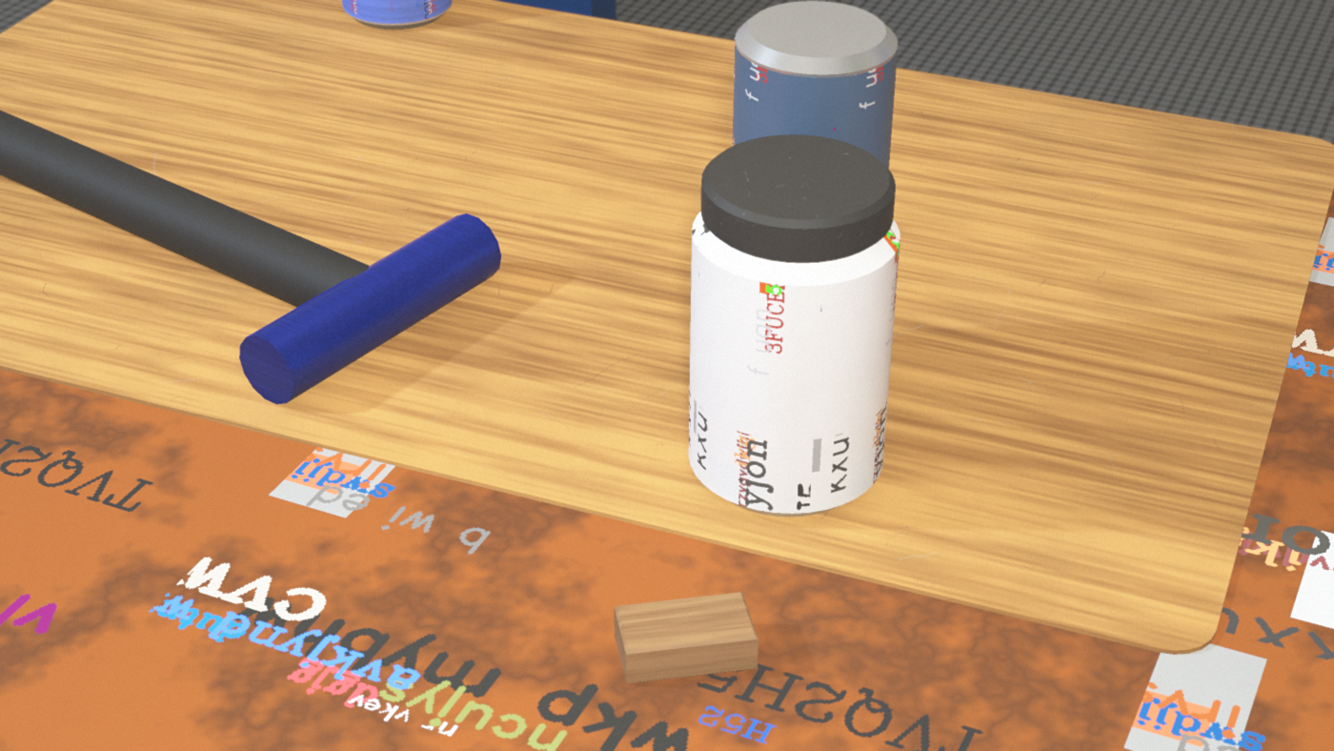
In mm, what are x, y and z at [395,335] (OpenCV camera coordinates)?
(-99, -15, 770)

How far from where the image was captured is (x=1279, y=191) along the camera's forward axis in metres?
0.875

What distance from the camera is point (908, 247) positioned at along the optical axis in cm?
83.3

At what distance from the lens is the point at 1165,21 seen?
8.693ft

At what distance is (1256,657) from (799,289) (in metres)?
0.176

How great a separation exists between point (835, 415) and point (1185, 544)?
0.122 metres

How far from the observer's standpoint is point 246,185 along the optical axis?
873 millimetres

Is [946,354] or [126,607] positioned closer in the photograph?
[126,607]

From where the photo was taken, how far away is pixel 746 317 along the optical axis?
25.21 inches

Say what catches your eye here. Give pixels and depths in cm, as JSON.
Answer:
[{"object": "block", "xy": [685, 638], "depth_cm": 61.6}]

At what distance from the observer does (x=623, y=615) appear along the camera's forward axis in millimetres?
625

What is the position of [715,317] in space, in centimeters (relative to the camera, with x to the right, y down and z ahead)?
(1.5, -1.8, 65.0)

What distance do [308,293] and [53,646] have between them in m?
0.186

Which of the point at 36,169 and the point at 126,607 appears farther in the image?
the point at 36,169

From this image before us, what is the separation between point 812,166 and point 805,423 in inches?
3.16

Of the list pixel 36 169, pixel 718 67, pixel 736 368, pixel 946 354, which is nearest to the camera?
pixel 736 368

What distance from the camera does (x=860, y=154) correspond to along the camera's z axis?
0.657 meters

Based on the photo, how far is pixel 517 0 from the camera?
2.274 metres
